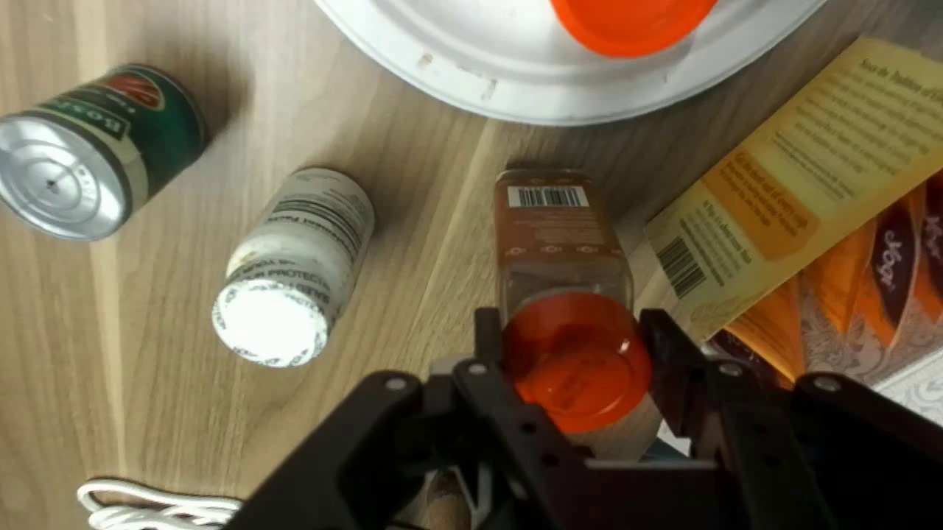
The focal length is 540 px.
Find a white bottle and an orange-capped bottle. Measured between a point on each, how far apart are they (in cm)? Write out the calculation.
White bottle: pixel (296, 260), depth ≈ 18.8 cm
Orange-capped bottle: pixel (577, 365), depth ≈ 14.9 cm
Gap in the image plane ≈ 9.5 cm
Depth gap = 18.8 - 14.9 = 3.9 cm
Straight-line distance = √(gap in the image plane² + depth gap²) = √(9.5² + 3.9²) = 10.3 cm
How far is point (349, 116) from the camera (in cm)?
22.9
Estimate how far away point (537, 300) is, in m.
0.157
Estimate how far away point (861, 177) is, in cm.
17.3
